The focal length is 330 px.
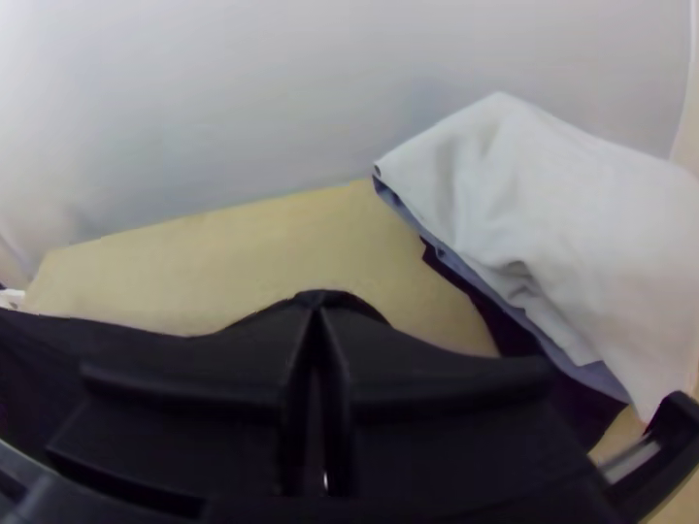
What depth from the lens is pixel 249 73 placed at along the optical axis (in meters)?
0.375

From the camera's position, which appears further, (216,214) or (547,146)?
(216,214)

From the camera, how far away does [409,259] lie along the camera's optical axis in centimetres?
32.6

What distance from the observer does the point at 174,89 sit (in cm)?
38.7

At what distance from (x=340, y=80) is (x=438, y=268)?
0.270 metres

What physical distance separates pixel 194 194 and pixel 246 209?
171mm

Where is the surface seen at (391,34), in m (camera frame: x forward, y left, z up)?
(0.333, -0.058, 0.272)

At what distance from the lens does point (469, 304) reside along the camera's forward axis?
0.911 feet

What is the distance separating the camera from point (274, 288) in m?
0.352

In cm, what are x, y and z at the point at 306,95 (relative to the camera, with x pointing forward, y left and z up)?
(40.4, 5.5, 22.2)

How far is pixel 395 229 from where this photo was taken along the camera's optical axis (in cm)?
35.4

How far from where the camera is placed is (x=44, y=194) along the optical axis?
1.788ft

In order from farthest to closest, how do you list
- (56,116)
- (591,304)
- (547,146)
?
(56,116) > (547,146) > (591,304)

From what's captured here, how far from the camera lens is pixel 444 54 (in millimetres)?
349

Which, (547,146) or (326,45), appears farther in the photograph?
(326,45)

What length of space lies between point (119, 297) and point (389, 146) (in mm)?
469

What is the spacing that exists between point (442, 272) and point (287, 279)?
161 mm

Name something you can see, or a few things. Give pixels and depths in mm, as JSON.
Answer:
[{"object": "stacked clothes", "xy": [570, 223], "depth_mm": 184}]
